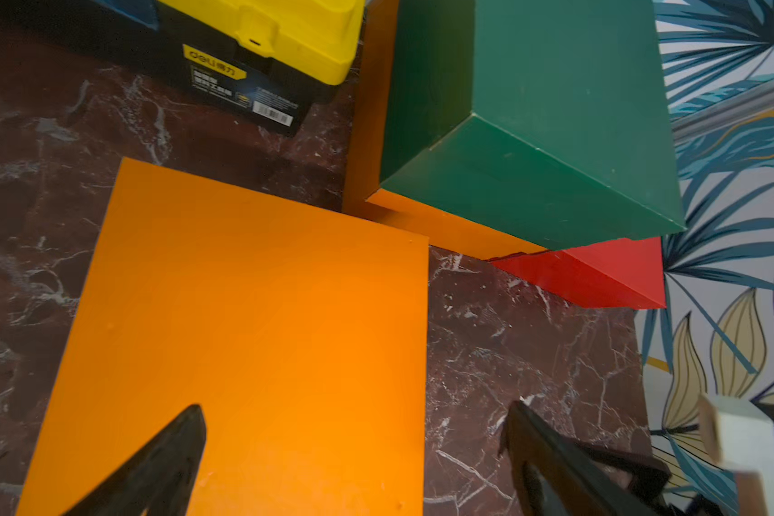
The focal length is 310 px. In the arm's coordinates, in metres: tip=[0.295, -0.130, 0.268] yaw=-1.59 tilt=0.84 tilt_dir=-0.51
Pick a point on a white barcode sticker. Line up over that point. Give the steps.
White barcode sticker: pixel (260, 108)
Spot straight below the gripper: (264, 365)
Error right in the image ≈ -0.006 m
Error up in the image ≈ 0.238 m
Image right, in the arm's axes = (cos(yaw), sin(yaw)) = (cos(-1.59), sin(-1.59)) = (-0.019, -1.000)
Image up, in the arm's axes = (-sin(yaw), cos(yaw)) = (1.000, -0.019)
Move = error right * image right + error up * image up = -0.006 * (-0.019, -1.000) + 0.238 * (1.000, -0.019) = (0.238, 0.001) m
Target = tip + move = (0.295, -0.130) + (0.238, 0.001) = (0.533, -0.129) m
Length of the move = sqrt(0.238^2 + 0.001^2) = 0.238 m
Lined up before the move (within 0.02 m)? 0.238 >= 0.02, so no
